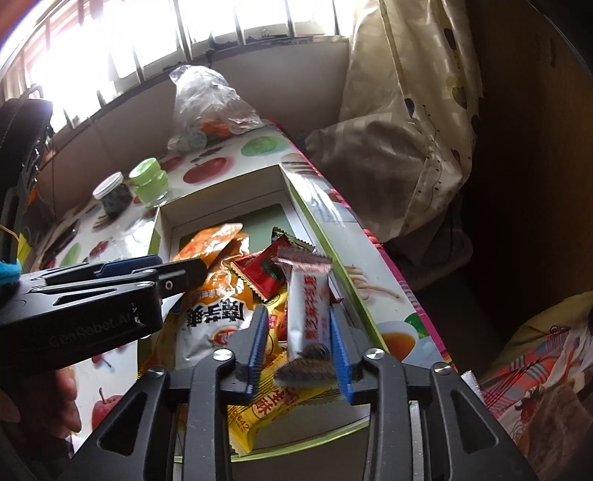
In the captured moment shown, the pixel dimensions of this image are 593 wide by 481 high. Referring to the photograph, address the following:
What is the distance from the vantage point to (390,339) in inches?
5.36

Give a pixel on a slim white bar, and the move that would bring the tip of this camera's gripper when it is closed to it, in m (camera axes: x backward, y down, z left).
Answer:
(307, 307), offset (0.021, -0.010, -0.004)

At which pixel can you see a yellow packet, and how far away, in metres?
[259,411], 0.092 metres

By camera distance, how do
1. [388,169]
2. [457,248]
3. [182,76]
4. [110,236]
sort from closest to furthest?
[110,236]
[182,76]
[388,169]
[457,248]

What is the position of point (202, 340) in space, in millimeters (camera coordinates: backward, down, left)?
(-115, 51, 53)

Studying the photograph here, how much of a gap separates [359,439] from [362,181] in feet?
1.689

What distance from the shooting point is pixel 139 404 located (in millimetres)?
49

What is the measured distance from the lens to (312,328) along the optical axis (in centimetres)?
10.3

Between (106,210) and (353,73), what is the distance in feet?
2.183

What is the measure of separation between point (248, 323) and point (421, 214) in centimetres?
44.7

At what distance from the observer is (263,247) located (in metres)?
0.204

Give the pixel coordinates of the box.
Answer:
[294,195]

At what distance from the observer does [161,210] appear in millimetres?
223

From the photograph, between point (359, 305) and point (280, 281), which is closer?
point (359, 305)

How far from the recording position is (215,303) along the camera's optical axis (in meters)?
0.134

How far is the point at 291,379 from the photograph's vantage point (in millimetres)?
93

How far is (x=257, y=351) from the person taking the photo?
0.268 feet

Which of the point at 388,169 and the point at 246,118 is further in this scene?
the point at 388,169

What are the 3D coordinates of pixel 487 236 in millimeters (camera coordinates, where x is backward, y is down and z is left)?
(-533, -47, -608)

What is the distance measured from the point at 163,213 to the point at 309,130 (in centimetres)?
52.0
